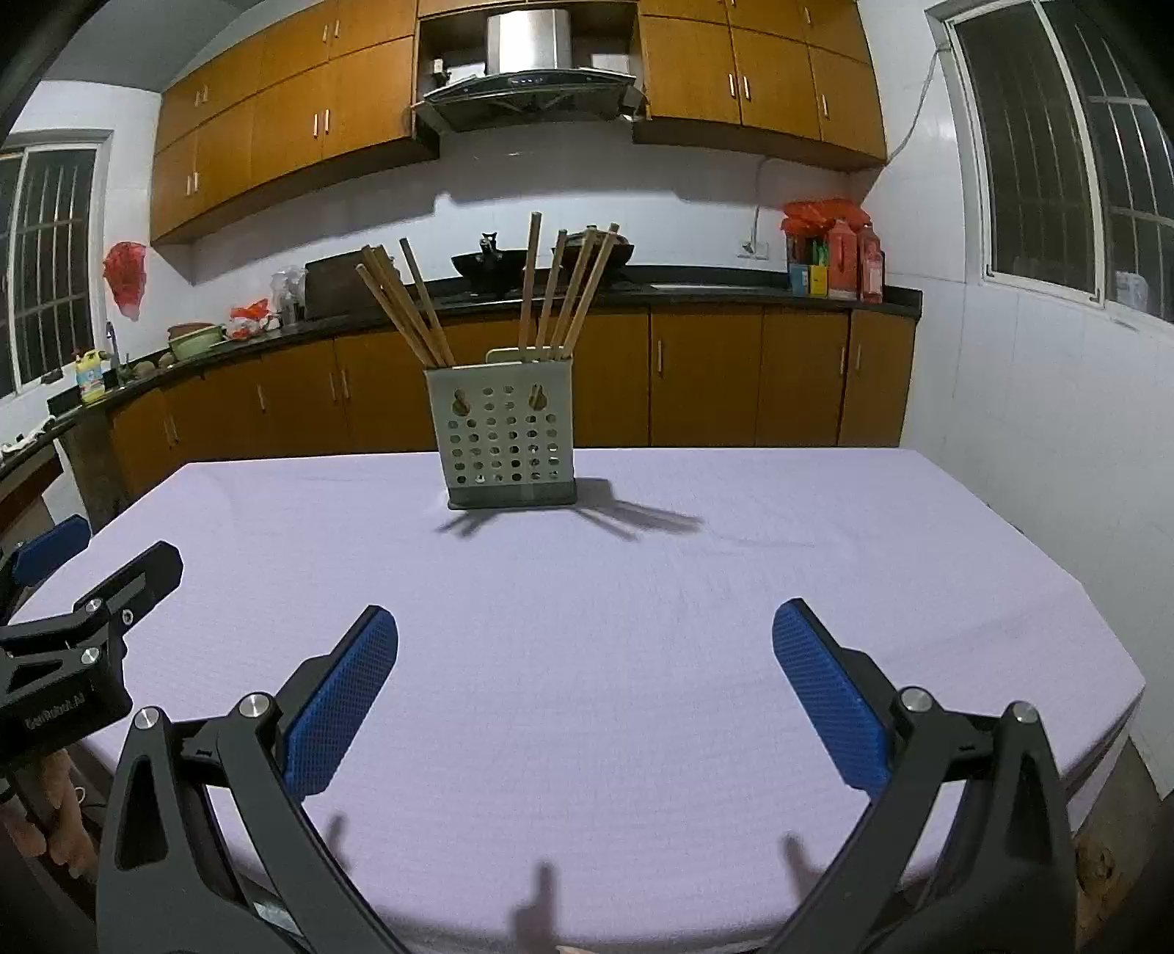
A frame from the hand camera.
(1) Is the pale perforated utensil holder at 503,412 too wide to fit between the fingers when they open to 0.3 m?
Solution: no
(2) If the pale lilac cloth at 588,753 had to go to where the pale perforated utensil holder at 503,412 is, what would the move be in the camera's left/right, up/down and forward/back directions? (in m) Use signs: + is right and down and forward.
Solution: -0.077, -0.203, 0.201
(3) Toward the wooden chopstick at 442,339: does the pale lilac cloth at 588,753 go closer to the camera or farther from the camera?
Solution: farther
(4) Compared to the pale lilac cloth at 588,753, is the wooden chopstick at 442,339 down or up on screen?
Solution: up
